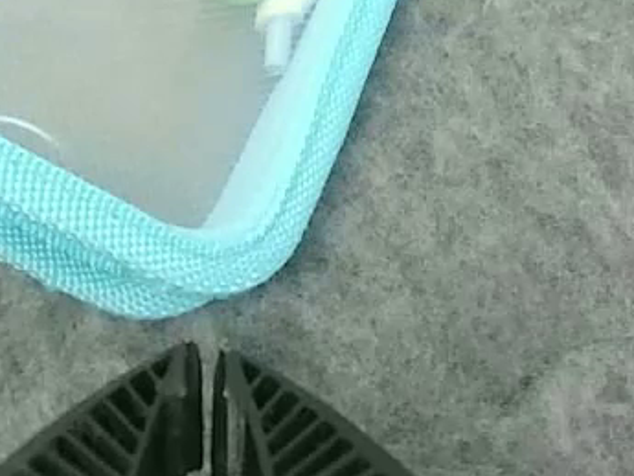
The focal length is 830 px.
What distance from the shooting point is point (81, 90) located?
0.167 metres

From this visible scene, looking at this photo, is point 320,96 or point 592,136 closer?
point 320,96

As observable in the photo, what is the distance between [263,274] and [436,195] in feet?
0.171

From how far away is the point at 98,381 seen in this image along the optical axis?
0.498 feet

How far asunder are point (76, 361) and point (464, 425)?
7.8 centimetres

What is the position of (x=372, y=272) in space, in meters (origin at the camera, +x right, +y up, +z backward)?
(0.012, -0.007, -0.174)

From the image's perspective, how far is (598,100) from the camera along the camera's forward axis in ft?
0.672

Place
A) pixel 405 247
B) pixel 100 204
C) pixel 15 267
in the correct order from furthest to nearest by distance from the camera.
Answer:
pixel 405 247, pixel 15 267, pixel 100 204

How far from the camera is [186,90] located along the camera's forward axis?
0.174 metres

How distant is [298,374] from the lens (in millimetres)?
163

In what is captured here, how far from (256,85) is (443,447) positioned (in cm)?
8.5

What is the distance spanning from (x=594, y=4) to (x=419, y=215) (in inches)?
3.09

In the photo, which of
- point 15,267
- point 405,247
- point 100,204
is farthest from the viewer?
point 405,247

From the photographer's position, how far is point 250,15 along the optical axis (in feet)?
0.603

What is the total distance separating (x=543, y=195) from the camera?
0.192 metres

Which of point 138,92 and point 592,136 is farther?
point 592,136

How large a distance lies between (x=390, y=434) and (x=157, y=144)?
75 millimetres

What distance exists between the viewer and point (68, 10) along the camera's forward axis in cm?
17.1

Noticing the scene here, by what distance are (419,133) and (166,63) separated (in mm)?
58

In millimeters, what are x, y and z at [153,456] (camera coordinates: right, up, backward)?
(-22, -29, -110)

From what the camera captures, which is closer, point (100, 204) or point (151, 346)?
point (100, 204)

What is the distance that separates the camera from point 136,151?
0.547 ft

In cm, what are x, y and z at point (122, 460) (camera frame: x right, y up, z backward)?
(-2.5, -2.9, -10.5)
